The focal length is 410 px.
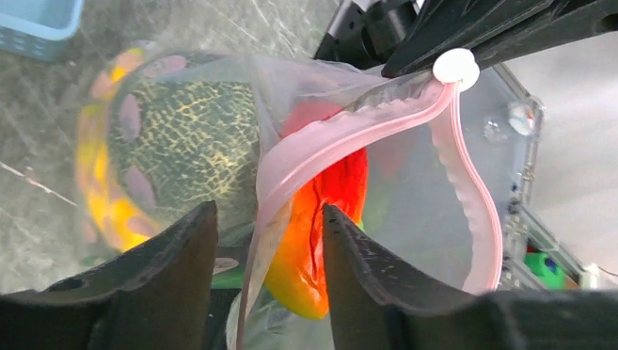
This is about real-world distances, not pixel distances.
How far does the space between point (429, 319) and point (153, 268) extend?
6.1 cm

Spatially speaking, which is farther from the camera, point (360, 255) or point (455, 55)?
point (455, 55)

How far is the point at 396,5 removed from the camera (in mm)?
482

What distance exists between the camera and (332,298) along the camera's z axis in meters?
0.12

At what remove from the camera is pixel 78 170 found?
371 mm

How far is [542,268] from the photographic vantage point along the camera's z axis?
2.709 ft

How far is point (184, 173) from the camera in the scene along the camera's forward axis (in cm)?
17.7

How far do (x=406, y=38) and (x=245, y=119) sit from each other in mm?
83

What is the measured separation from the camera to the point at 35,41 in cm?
31.7

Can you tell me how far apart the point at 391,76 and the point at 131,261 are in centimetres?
13.2

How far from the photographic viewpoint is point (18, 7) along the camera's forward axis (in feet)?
1.18

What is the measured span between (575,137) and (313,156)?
1.37 m

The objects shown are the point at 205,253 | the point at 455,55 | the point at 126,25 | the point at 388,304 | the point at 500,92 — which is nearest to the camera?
the point at 388,304

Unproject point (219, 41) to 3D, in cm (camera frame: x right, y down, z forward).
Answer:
(-11.0, -16.4, 48.9)

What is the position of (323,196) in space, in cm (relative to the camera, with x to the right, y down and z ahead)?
(0.6, 1.0, 19.0)

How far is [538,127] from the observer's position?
97.2 cm

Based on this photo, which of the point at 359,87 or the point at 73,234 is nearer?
the point at 359,87
